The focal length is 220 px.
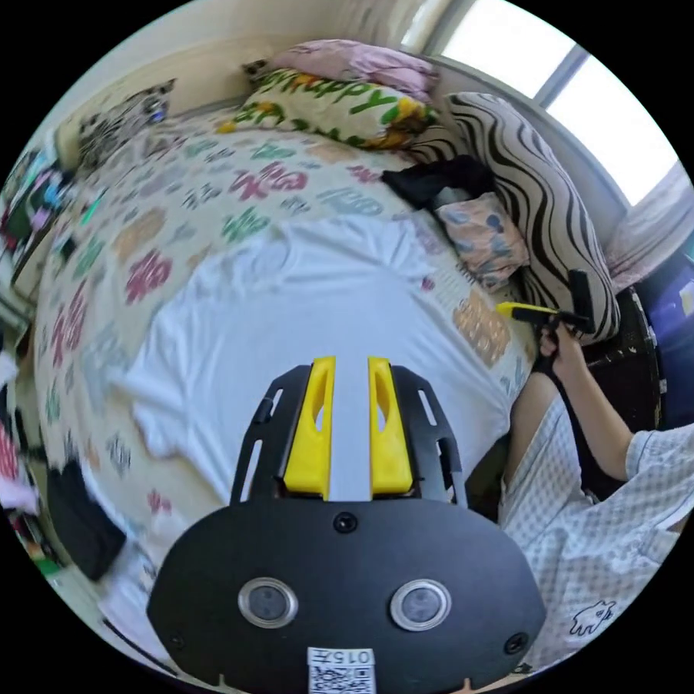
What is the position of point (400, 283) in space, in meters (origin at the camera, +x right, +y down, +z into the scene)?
(0.101, -0.120, 0.393)

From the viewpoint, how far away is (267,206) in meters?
0.389

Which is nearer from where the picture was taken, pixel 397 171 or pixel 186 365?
pixel 186 365

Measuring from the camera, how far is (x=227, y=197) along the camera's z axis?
38.5 centimetres

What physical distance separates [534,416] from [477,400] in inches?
6.50

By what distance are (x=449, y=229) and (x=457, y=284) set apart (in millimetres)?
156

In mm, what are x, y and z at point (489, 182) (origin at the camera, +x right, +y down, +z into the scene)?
(401, -473, 427)

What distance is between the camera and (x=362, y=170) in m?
0.519

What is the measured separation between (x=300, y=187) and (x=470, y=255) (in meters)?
0.438

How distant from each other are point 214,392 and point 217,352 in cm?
5.9

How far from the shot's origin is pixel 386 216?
45.3 centimetres

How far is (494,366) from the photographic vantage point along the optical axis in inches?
15.26

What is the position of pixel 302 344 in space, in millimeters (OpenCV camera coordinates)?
(-66, -4, 318)

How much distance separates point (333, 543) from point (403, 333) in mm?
344

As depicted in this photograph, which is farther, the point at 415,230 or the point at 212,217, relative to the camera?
the point at 415,230

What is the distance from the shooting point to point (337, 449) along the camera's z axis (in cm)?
28.6

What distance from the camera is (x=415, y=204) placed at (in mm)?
483

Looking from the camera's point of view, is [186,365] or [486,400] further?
[486,400]

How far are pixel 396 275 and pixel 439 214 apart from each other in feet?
0.833

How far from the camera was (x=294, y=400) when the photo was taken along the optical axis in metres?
0.089

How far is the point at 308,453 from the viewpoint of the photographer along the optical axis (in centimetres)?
6.8

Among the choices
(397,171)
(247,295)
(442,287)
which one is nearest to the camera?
(247,295)

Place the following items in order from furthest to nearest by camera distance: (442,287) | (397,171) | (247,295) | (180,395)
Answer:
(397,171) > (442,287) > (247,295) > (180,395)
